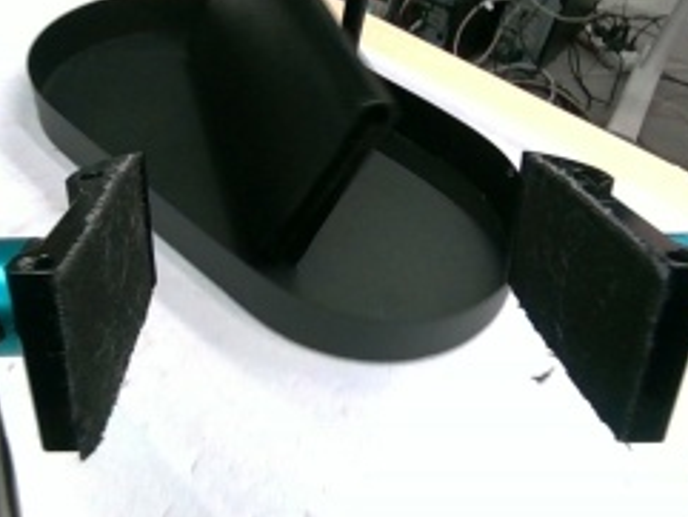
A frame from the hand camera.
The spot at column 660, row 115 and the black flat block at column 289, row 104: distance? Tell me briefly.
Answer:
Close to 164.4 centimeters.
Could you estimate how far the black flat block at column 289, row 104 is from the camera? Tell me briefly.
Answer:
Depth: 27.0 centimeters.
How far does the spot at column 58, row 47 lie from the point of view of this shot? Tell me briefly.
Answer:
Roughly 34.8 centimeters from the viewpoint.
Where along the depth axis is the spot at column 378, row 452, counting from the camera? Tell me briefly.
Answer:
It's about 23.4 centimeters away.
Find the distance between the spot at column 295, row 184 and the camera. Tell me briefly.
Answer:
Maybe 26.1 centimeters.
So how far is the spot at column 378, row 452 from the spot at column 58, row 47? Tell me briefly.
Answer:
29.1 centimeters or so.
In this photo, does the spot at column 660, row 115 lie less than 100 centimeters from the point the shot was taken from? True or false?
Answer:
false
